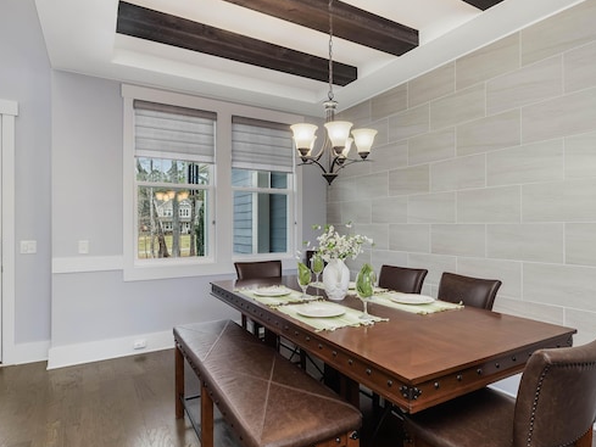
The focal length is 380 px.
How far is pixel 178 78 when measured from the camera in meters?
3.68

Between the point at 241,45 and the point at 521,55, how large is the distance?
221cm

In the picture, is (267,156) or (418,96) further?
(267,156)

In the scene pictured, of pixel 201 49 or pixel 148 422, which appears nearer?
pixel 148 422

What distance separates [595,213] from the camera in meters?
2.29

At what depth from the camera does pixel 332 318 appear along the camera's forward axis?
192 centimetres

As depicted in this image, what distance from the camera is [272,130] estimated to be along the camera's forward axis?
4.57 metres

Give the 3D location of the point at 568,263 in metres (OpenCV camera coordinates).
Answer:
(1.82, 0.27, 2.42)

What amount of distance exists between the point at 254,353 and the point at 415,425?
0.99 m

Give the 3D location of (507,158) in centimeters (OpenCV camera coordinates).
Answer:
(161, -50, 280)

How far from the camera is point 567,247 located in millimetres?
2422

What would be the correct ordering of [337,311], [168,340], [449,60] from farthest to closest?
1. [168,340]
2. [449,60]
3. [337,311]

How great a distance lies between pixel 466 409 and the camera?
1.50 m

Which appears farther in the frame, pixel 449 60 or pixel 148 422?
pixel 449 60

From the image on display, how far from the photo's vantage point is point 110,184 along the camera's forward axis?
3750mm

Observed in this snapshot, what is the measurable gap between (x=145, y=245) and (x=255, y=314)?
217 cm

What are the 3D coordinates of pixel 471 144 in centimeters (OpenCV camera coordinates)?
(146, -66, 307)

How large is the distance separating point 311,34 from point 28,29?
271 cm

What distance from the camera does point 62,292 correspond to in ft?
11.7

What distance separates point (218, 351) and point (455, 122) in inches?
104

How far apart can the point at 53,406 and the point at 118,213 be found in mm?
1717

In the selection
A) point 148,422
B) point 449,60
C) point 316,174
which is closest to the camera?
point 148,422

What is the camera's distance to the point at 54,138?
3550mm
